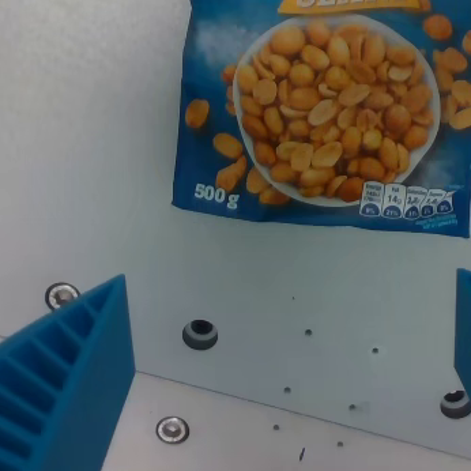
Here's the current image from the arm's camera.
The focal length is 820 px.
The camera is 357 mm above the table.
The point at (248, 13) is 21 mm above the table.
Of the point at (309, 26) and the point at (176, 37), the point at (309, 26) is higher.
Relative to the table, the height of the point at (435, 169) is 28 mm.
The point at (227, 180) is 22 mm above the table.
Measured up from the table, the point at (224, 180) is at 22 mm.
